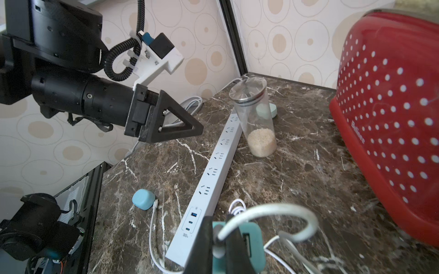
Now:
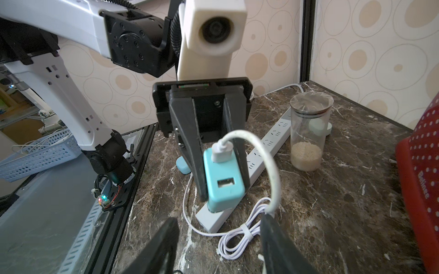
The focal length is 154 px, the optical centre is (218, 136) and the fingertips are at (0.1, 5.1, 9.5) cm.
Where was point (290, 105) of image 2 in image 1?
[230, 97]
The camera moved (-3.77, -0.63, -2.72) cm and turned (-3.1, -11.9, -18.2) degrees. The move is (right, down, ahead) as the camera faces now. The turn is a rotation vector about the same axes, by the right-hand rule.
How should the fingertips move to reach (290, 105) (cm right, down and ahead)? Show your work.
In image 1: (230, 97)
Lens distortion: small, but non-square pixels can throw off triangulation
Depth by eye ≈ 29.2 cm
Right of the camera ≈ 13.7 cm
Down from the camera ≈ -5.5 cm
Offset = (right, down, depth) - fingertips = (13.7, -5.5, 29.2) - (0.1, 5.1, 9.5) = (13.6, -10.6, 19.7) cm
Would closing now pinch that exact spot? no
